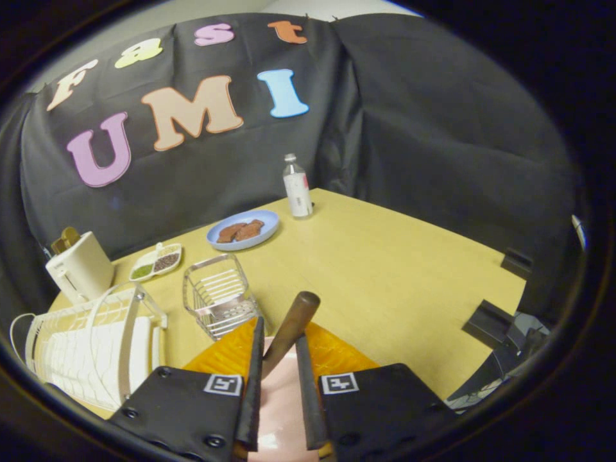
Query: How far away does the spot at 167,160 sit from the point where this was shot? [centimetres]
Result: 61.1 cm
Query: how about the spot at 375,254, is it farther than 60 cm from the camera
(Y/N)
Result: N
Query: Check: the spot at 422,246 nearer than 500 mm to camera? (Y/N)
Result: Y
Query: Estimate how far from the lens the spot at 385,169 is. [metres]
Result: 0.947 m
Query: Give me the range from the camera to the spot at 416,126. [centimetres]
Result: 71.8 cm
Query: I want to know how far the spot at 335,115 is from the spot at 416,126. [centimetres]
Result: 38.2 cm
